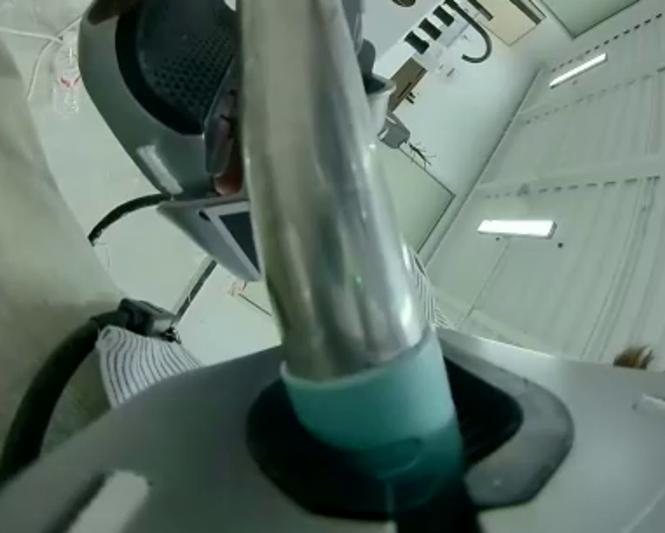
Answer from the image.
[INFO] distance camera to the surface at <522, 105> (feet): 11.8
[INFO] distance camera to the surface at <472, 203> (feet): 13.2
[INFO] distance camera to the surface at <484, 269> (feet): 10.3
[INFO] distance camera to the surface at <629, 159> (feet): 5.0
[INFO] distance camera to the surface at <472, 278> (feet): 10.8
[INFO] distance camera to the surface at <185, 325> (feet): 14.2
